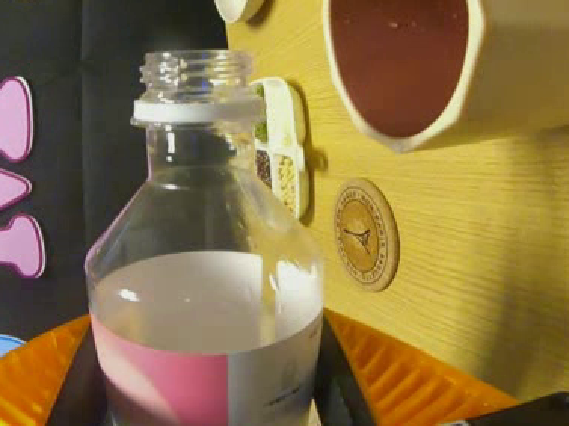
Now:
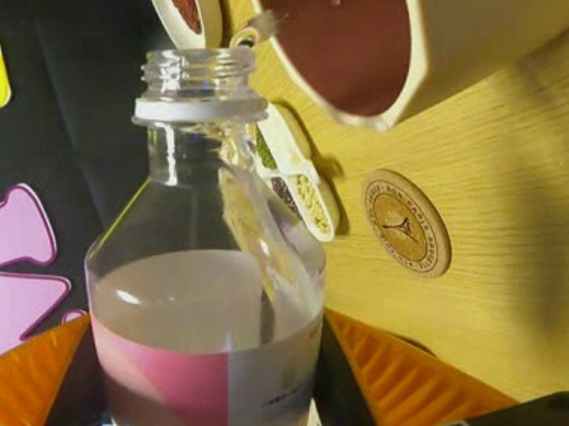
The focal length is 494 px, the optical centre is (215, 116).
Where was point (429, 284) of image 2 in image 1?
[364, 297]
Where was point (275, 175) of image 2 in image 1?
[263, 149]
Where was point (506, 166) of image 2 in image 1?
[477, 217]
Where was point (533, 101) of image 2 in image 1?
[523, 170]
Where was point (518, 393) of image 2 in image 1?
hidden
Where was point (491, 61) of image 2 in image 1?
[507, 126]
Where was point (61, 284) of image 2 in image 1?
[23, 185]
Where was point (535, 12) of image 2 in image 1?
[560, 101]
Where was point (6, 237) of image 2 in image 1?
out of view
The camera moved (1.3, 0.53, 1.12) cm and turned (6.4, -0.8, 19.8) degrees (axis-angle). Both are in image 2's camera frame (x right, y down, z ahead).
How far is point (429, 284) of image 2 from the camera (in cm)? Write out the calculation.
In image 1: (364, 297)
Lens distortion: too large to triangulate
Depth by eye ~ 30.5 cm
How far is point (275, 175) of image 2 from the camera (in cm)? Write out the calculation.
In image 1: (263, 149)
Lens distortion: too large to triangulate
Depth by eye ~ 45.9 cm
